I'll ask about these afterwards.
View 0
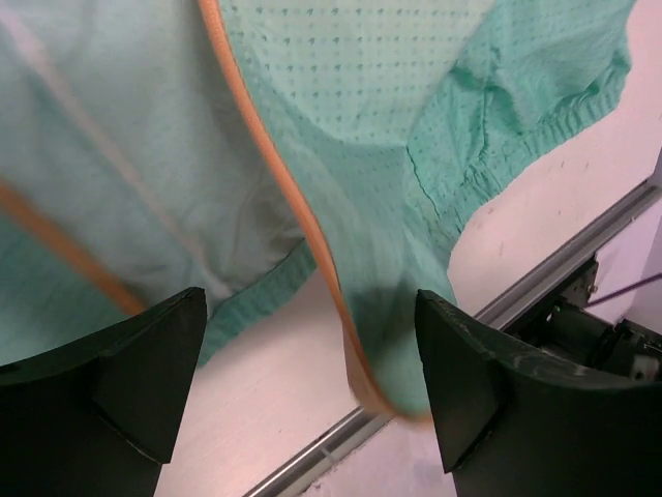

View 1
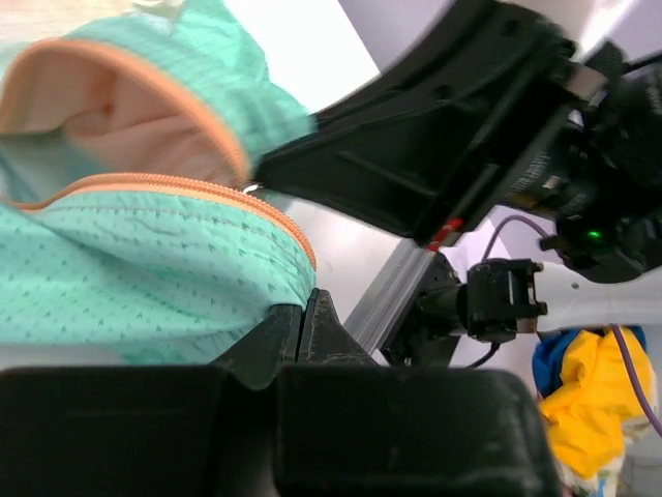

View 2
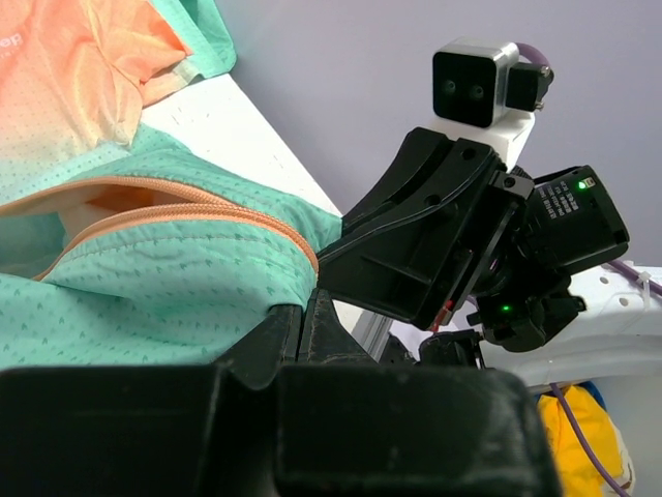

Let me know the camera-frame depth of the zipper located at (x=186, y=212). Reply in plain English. The zipper located at (x=186, y=212) has a depth from the camera of 13.0cm.
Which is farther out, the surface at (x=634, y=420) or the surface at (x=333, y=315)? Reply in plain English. Comparing the surface at (x=333, y=315) and the surface at (x=634, y=420), the more distant object is the surface at (x=634, y=420).
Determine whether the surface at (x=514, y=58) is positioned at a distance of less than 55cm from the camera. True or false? True
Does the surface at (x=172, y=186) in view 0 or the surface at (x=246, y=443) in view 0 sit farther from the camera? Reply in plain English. Between the surface at (x=172, y=186) in view 0 and the surface at (x=246, y=443) in view 0, the greater distance from the camera belongs to the surface at (x=246, y=443) in view 0.
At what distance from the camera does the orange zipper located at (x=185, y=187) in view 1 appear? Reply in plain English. Looking through the camera, the orange zipper located at (x=185, y=187) in view 1 is about 13.2cm away.
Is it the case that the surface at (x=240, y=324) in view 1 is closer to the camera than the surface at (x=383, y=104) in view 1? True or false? True
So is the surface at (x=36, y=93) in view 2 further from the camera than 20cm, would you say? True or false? True
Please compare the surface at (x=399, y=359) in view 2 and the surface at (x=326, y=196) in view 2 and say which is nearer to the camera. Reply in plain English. Of the surface at (x=399, y=359) in view 2 and the surface at (x=326, y=196) in view 2, nearest the camera position is the surface at (x=399, y=359) in view 2.
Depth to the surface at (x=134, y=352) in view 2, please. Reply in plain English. The distance between the lens and the surface at (x=134, y=352) in view 2 is 13.5cm.
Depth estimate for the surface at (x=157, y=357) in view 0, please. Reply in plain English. Seen from the camera, the surface at (x=157, y=357) in view 0 lies at a depth of 11.0cm.
